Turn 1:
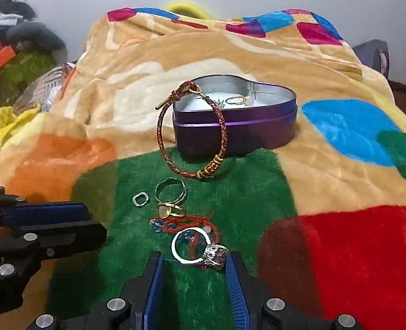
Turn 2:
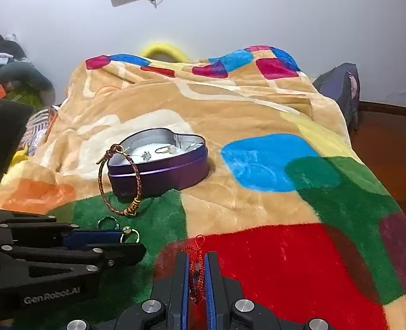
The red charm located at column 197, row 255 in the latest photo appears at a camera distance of 15.9 centimeters.
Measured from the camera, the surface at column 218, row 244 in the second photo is 16.1 centimeters away.
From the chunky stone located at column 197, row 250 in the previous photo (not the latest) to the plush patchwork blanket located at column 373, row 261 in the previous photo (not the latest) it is 9.8 centimeters.
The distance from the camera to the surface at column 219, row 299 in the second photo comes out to 7.6 centimeters.
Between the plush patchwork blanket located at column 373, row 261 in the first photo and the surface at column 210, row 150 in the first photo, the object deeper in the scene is the surface at column 210, row 150 in the first photo.
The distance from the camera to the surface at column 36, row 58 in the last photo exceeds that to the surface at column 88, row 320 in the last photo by 124.3 centimeters.
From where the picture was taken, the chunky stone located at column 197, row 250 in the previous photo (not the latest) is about 12.2 centimeters away.
